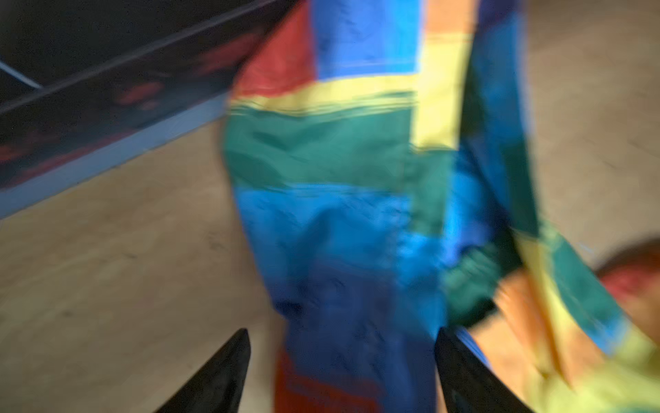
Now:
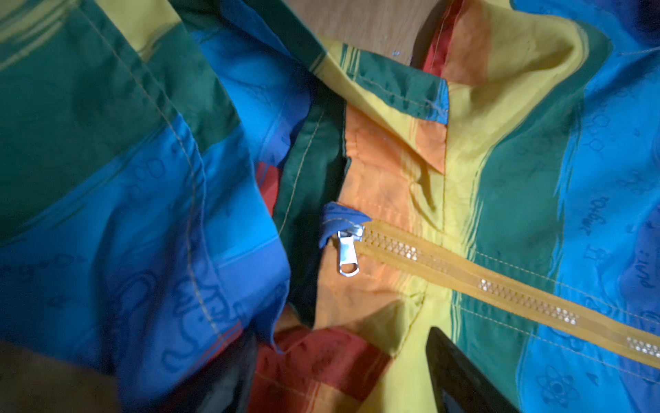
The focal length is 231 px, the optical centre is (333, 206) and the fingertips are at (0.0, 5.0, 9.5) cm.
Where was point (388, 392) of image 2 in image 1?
out of view
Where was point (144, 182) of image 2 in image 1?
[356, 211]
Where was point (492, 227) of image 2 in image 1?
out of view
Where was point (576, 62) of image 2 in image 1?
out of view
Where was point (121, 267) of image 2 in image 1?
[329, 265]
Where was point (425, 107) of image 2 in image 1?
[589, 321]
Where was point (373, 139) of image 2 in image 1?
[525, 308]
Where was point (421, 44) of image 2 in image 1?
[614, 258]
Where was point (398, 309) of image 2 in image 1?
out of view
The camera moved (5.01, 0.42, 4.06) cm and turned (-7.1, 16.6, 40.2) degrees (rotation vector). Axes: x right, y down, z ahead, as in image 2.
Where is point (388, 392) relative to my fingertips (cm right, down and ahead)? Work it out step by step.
Match in image 1: out of view, so can't triangulate
Estimated depth ≈ 9.3 cm
Right of the camera ≈ 2.2 cm
Down from the camera ≈ 7.0 cm
From the fingertips = (right, down, depth) − fingertips = (2.2, 7.0, 9.3) − (0.0, 5.0, 9.5) = (2.2, 2.0, -0.2) cm
If I closed now, would that point be between the fingertips? maybe
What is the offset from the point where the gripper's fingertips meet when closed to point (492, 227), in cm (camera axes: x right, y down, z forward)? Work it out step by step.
Match in image 1: out of view, so can't triangulate
Estimated depth ≈ 12.9 cm
Right of the camera = (x − centre x) × depth ÷ focal length = (492 − 333) × 12.9 ÷ 231 = 8.9 cm
Down from the camera = (y − centre y) × depth ÷ focal length = (227 − 206) × 12.9 ÷ 231 = 1.2 cm
From the fingertips = (right, down, depth) − fingertips = (8.9, 1.2, 12.9) − (0.0, 5.0, 9.5) = (8.9, -3.8, 3.4) cm
If I closed now, would that point be between the fingertips? no
